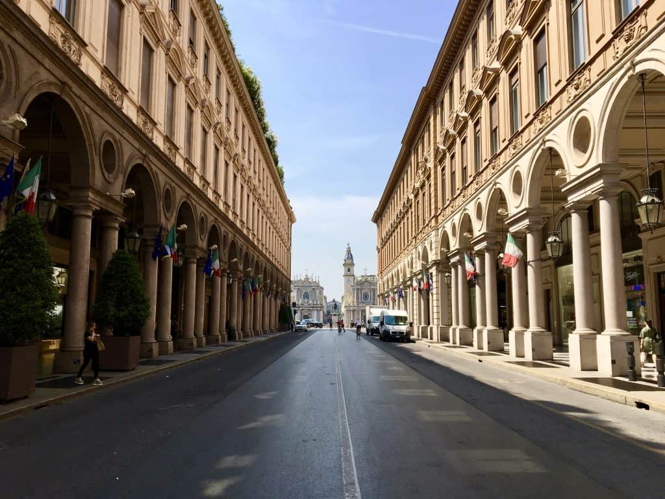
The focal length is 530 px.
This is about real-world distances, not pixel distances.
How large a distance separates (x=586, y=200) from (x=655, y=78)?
13.2ft

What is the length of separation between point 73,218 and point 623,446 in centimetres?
1510

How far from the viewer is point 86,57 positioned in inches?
625

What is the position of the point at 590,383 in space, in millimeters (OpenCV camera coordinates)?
(6510, 3382, 13320)

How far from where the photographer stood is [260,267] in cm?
5194

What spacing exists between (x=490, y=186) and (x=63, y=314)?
64.8 feet

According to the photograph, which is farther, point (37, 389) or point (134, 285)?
point (134, 285)

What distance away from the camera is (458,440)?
7801 millimetres

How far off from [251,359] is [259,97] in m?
45.8

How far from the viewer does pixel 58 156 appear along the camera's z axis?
19828 mm

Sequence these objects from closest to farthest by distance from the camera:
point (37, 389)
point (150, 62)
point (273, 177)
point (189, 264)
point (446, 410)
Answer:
point (446, 410), point (37, 389), point (150, 62), point (189, 264), point (273, 177)

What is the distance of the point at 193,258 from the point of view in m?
27.8

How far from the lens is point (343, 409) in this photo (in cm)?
1031

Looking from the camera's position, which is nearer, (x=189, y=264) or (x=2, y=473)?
(x=2, y=473)

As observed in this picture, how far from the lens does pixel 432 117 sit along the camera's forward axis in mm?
41469

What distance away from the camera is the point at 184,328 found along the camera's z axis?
91.4 ft

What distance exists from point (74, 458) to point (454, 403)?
7.28 metres

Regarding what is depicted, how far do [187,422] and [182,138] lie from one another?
63.5 feet

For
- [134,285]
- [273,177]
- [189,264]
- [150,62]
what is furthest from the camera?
[273,177]

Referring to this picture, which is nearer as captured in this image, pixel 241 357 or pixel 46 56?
pixel 46 56

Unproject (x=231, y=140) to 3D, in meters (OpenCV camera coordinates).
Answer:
(-7.18, -7.78, 37.56)

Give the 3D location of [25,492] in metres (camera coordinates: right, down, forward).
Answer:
(-3.19, 2.52, 5.47)

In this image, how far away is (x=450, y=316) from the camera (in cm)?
3806
